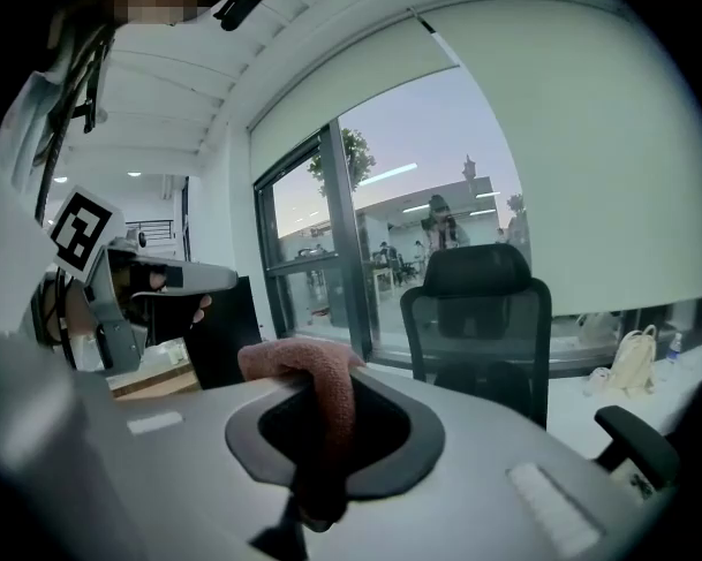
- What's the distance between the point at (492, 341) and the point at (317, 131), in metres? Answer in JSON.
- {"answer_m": 1.426}
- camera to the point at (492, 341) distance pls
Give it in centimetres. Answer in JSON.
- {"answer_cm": 45.1}
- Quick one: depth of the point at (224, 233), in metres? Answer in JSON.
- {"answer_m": 1.351}
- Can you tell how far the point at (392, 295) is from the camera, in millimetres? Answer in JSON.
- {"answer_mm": 956}
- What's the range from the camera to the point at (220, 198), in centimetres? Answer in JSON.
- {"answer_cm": 133.9}
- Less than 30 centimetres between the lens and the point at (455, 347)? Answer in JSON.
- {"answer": false}
